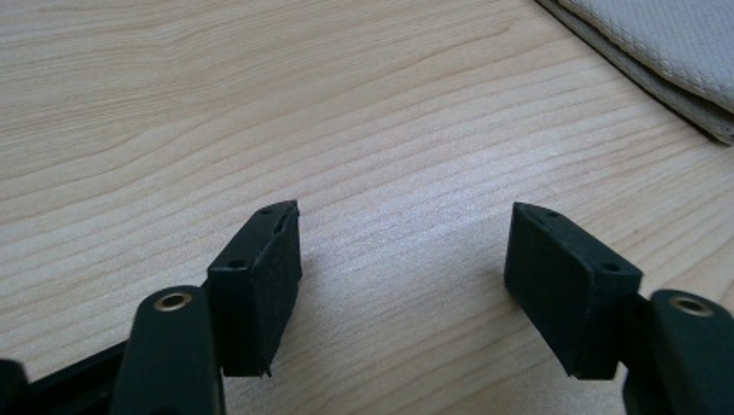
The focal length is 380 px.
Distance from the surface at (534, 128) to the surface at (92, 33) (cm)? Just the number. 18.7
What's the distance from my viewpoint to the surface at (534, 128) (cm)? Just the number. 13.4
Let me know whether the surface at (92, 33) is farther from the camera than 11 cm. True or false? True.
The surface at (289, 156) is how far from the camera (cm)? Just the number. 12.7
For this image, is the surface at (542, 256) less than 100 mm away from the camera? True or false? True.
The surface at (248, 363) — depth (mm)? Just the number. 69
